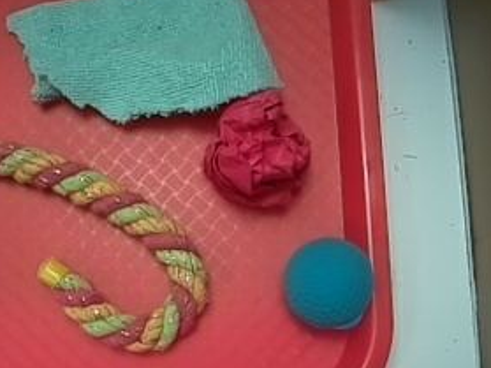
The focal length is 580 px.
Please work out how wide the red fabric wad is. (Unit: metres)
0.048

How wide is the blue ball, so I know how far to open the claw, in metres?
0.042

The red fabric wad — depth, in metres?
0.267

At what distance from the camera does the teal cloth appear, in metres?
0.303

